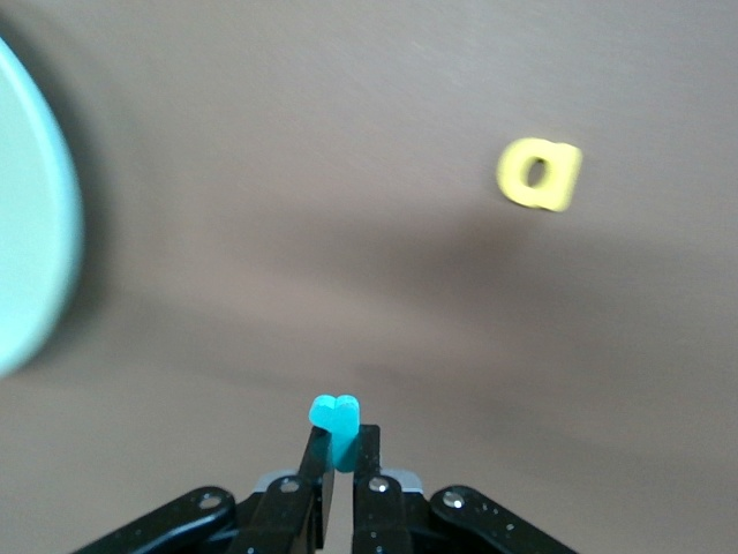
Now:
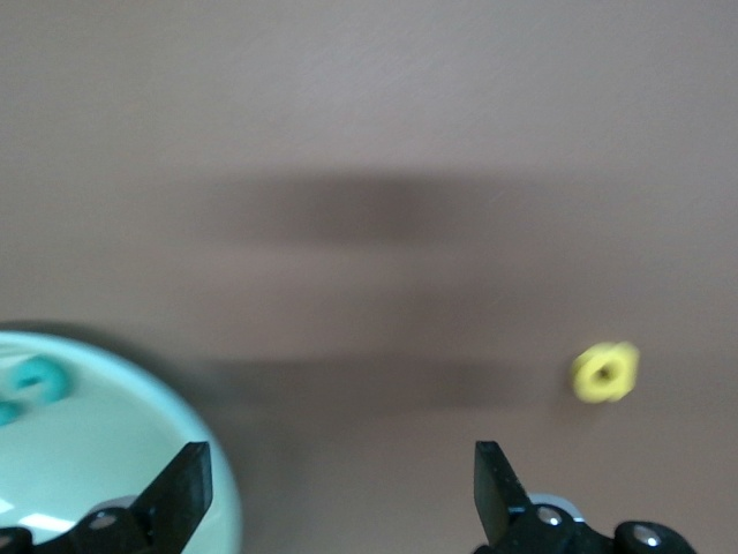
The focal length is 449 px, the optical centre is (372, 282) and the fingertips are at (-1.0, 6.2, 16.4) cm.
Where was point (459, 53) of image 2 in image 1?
out of view
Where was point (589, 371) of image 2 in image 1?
[519, 167]
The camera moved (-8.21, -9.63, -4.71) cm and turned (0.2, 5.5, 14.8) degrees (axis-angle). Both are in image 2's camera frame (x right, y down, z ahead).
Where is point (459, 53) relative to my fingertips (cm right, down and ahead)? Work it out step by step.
Match in image 1: out of view, so can't triangulate
Depth ≈ 17.7 cm
Right of the camera = (x - centre x) · depth / focal length = (459 - 372) · 17.7 / 449 = 3.4 cm
Down from the camera = (y - centre y) · depth / focal length = (53 - 282) · 17.7 / 449 = -9.0 cm
From the fingertips = (right, down, depth) - fingertips = (3.4, -9.0, 17.7) - (-1.0, 6.2, 16.4) = (4.4, -15.2, 1.3) cm
Would closing now pinch that exact spot? no
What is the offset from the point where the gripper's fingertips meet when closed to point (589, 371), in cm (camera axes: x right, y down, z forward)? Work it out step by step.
Match in image 1: (519, 167)
Lens distortion: small
Corrected for the turn = (519, 167) rotated by (-0.2, -5.5, -14.8) degrees = (440, 144)
Disparity in y = 144 - 371 = -227 px
Pixels from centre = 144 - 282 = -138 px
Depth = (focal length · move down - pixels from centre · move ahead) / disparity = (449 · (-9.63) - (-138) · (-4.71)) / (-227) = (-4323.87 - 649.98) / (-227) = -4973.85 / (-227) = 21.9 cm
Right of the camera = (x - centre x) · depth / focal length = (589 - 372) · 21.9 / 449 = 10.6 cm
Down from the camera = (y - centre y) · depth / focal length = (371 - 282) · 21.9 / 449 = 4.3 cm
From the fingertips = (right, down, depth) - fingertips = (10.6, 4.3, 21.9) - (-1.0, 6.2, 16.4) = (11.6, -1.9, 5.5) cm
Would closing now pinch that exact spot? no
